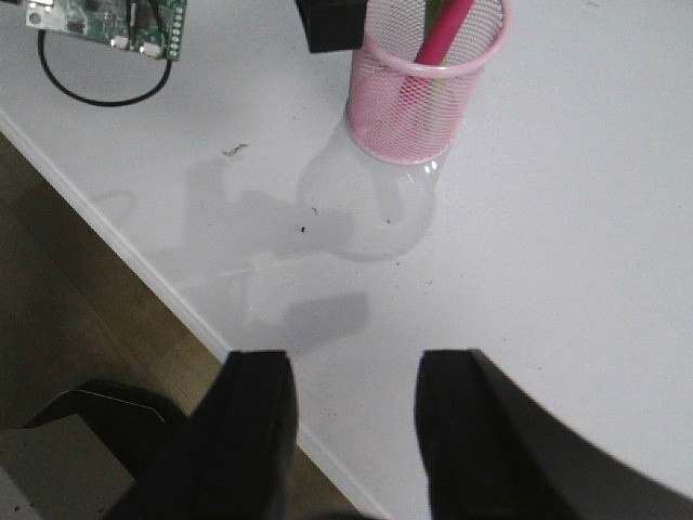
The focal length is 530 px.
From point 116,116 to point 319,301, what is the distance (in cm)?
19.4

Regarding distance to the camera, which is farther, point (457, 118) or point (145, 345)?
point (145, 345)

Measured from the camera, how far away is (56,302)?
107.3 centimetres

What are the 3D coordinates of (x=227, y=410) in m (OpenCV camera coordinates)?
(-0.020, 0.028, 0.093)

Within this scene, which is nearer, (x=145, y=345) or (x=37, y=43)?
(x=37, y=43)

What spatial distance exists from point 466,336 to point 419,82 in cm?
15.2

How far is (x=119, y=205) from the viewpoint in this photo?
0.347 m

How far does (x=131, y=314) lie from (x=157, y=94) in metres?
0.788

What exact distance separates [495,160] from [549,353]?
136mm

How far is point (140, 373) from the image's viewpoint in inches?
40.55

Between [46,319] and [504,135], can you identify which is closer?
[504,135]

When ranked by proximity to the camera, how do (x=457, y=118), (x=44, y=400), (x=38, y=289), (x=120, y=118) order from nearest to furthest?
(x=457, y=118)
(x=120, y=118)
(x=44, y=400)
(x=38, y=289)

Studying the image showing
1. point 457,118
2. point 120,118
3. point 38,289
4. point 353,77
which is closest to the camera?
point 353,77

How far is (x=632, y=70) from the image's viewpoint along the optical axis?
41.3 cm

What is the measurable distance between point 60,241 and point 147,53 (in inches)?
40.57

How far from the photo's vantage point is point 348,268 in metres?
0.339

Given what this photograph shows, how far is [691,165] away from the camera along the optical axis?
383 mm

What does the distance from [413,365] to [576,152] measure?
0.197 m

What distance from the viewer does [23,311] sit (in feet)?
3.489

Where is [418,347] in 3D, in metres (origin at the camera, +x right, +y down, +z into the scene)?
(0.046, 0.060, 0.322)

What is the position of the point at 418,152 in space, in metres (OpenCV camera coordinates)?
(0.051, -0.064, 0.359)

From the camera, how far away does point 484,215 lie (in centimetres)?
35.9

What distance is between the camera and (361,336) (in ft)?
1.060
